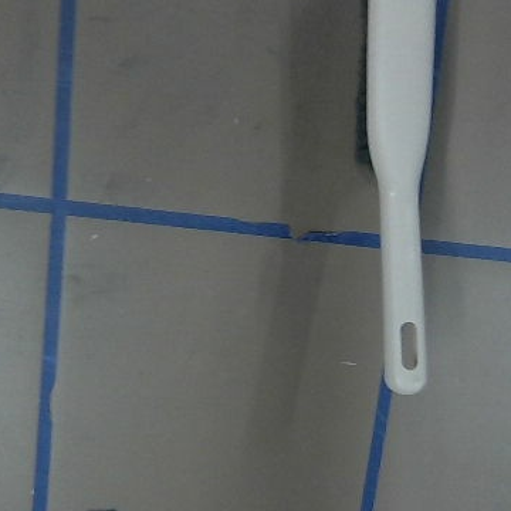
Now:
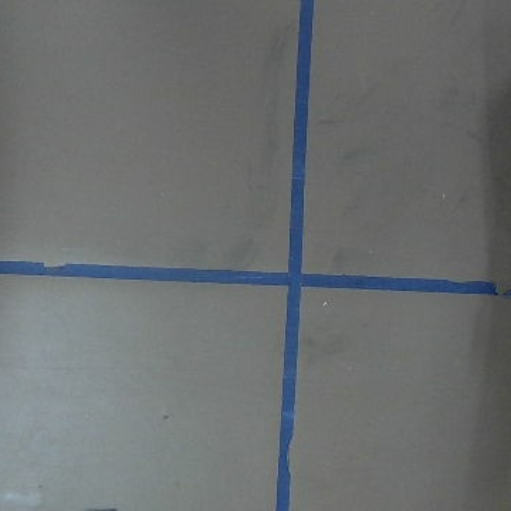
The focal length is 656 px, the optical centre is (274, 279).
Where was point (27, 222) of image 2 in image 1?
out of view
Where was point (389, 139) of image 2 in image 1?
[175, 48]
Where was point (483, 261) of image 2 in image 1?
[277, 200]
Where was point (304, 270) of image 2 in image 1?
[70, 196]
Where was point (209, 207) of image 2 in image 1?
out of view
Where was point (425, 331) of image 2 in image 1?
[207, 274]
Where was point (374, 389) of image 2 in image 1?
[147, 335]
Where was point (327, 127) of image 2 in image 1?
[100, 26]
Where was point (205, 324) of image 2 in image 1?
out of view
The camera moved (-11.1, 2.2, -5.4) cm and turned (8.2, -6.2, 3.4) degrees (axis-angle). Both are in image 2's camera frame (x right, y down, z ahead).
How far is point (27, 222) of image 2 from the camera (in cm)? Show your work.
In image 1: out of view, so can't triangulate
Depth by eye: about 49.7 cm
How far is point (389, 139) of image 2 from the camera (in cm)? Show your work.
In image 1: (175, 48)
Lens distortion: small
Corrected for the turn = (175, 48) rotated by (-8.2, 6.2, -3.4) degrees = (239, 155)
Disparity in x = 239 - 389 = -150 px
Pixels from centre = 239 - 274 = -35 px
Depth = (focal length * move right - pixels from centre * move ahead) / disparity = (656 * (-11.1) - (-35) * (-5.4)) / (-150) = (-7281.6 - 189) / (-150) = -7470.6 / (-150) = 49.8 cm
